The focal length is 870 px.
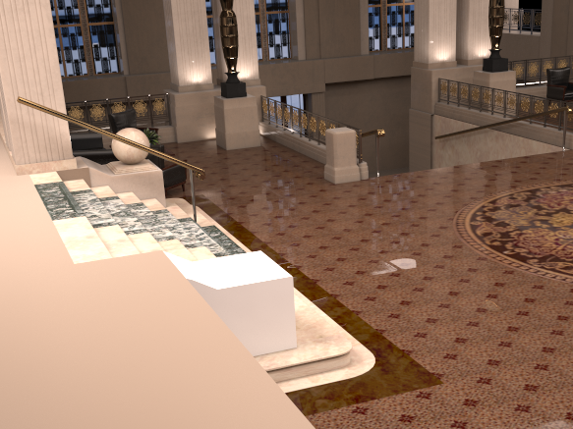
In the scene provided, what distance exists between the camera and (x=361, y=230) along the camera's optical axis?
1140cm

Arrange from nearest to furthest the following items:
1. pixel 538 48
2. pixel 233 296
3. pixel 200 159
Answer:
pixel 233 296
pixel 200 159
pixel 538 48

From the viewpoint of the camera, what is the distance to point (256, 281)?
7.26 metres

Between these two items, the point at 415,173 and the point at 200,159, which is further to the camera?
the point at 200,159

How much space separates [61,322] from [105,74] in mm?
19506

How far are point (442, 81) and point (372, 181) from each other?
6.56m

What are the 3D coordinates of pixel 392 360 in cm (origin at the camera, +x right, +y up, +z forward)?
(93, -128, 748)

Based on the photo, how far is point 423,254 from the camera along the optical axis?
10.3 metres

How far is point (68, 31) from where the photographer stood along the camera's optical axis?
2426cm

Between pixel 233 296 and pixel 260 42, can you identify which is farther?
pixel 260 42

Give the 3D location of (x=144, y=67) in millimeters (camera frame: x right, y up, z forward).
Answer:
(-3863, 3988, 24520)

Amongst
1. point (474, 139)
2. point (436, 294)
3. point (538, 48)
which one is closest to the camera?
point (436, 294)

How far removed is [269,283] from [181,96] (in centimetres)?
1122

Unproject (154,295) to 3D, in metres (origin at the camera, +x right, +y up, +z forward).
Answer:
(-1.00, -0.62, 6.60)

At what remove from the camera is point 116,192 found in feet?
38.0

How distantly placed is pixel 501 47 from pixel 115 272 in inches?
821

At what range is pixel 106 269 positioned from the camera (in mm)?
7286

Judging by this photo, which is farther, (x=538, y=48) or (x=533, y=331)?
(x=538, y=48)

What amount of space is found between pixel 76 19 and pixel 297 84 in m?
6.34

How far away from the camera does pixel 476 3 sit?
20.1m

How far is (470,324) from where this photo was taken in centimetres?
817

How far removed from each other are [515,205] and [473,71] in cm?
862

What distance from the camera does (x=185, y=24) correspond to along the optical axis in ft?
58.8
